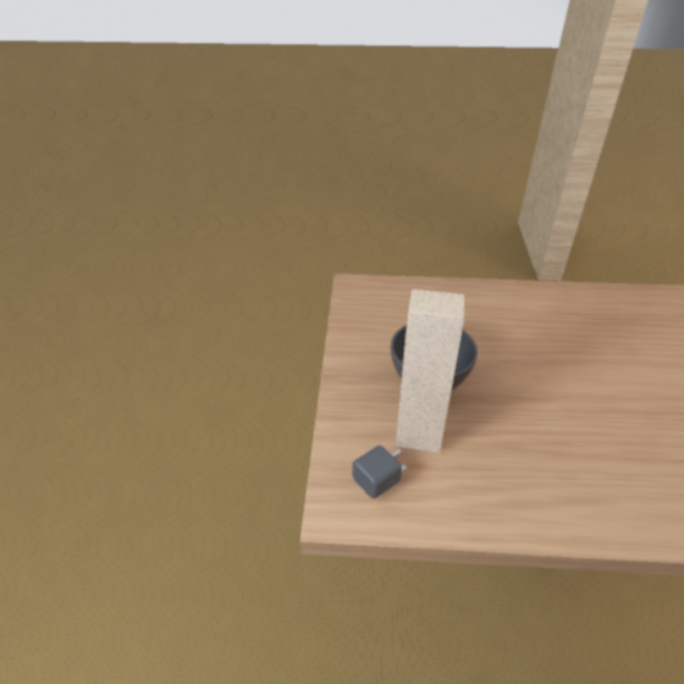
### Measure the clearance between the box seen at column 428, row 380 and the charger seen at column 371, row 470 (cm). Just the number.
2.0

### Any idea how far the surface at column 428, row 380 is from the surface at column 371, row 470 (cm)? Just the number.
12.2

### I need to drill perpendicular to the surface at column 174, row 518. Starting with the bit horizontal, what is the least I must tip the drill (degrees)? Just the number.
90

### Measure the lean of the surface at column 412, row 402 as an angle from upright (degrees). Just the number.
0

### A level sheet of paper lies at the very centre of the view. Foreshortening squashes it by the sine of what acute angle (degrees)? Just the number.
41

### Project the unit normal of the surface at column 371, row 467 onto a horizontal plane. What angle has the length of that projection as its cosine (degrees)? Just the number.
89

